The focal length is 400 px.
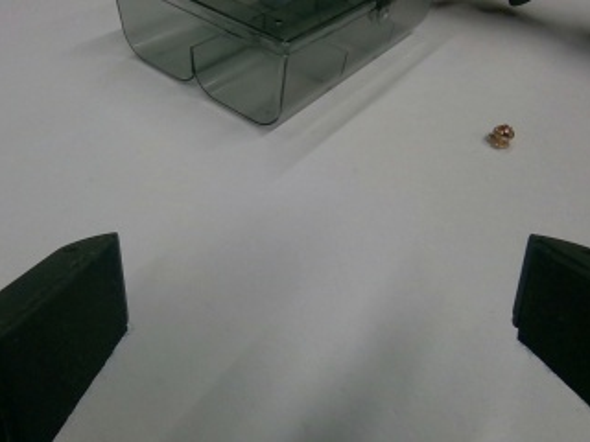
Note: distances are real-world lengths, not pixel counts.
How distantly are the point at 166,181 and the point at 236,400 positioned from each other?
10.4 centimetres

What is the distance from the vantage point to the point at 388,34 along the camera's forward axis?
0.894 feet

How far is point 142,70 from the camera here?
0.241m

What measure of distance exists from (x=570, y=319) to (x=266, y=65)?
0.161 metres

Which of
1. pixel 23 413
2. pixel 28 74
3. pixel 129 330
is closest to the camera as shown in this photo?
pixel 23 413

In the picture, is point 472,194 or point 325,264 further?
point 472,194

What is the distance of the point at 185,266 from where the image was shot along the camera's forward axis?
0.157 meters

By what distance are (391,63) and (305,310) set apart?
0.205 m

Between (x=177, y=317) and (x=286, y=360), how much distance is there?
0.137 ft

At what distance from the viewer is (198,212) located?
0.175 metres

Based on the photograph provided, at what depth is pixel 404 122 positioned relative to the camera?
0.777ft

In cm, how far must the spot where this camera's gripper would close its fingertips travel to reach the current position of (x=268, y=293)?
4.7

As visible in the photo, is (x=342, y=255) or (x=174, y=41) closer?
(x=342, y=255)

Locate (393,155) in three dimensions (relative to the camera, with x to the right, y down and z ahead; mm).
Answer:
(53, -35, 215)

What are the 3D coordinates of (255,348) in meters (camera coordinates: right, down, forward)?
(-0.014, 0.044, 0.138)

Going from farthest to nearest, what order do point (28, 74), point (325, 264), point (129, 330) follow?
1. point (28, 74)
2. point (325, 264)
3. point (129, 330)

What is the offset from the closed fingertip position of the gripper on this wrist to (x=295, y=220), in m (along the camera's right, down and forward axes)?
(-0.006, -0.008, 0.065)

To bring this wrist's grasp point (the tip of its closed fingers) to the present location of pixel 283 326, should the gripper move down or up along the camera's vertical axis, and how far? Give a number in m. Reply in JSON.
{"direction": "down", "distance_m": 0.031}

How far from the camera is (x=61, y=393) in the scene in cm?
6.6

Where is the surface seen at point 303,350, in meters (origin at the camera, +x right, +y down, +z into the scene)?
(0.003, 0.046, 0.140)

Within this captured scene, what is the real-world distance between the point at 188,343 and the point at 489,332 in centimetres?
11.2

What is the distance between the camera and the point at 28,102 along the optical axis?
210 mm

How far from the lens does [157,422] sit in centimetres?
12.0

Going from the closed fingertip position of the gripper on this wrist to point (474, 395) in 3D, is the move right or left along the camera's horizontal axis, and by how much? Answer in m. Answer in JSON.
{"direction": "right", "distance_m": 0.055}

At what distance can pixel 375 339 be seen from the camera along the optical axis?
0.146 metres

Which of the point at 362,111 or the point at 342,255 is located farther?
the point at 362,111
